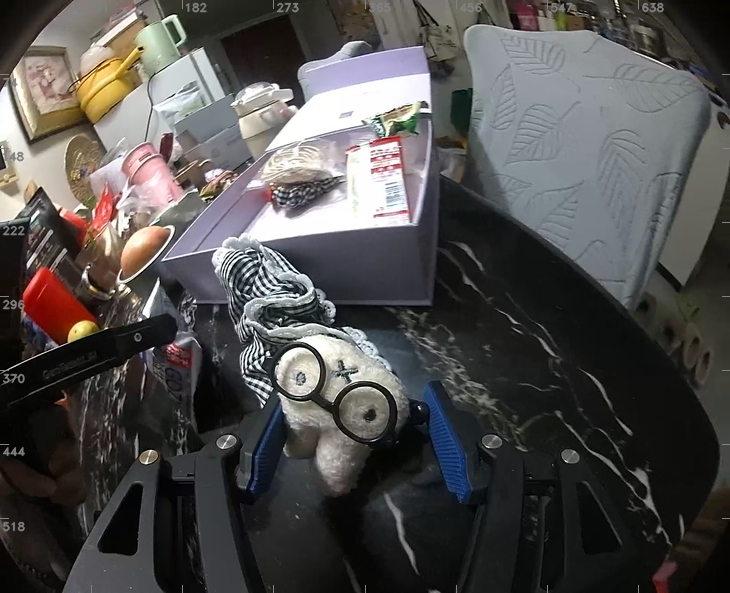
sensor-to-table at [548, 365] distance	12.2 centimetres
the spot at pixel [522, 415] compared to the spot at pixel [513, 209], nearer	the spot at pixel [522, 415]
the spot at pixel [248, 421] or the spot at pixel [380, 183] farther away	the spot at pixel [380, 183]
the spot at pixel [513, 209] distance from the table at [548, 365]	37.1 centimetres
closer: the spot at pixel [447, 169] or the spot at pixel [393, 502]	the spot at pixel [393, 502]
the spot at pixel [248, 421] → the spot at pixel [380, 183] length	20.9 centimetres
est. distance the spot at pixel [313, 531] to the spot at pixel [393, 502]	4.2 centimetres
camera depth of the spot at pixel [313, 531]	10.3 centimetres
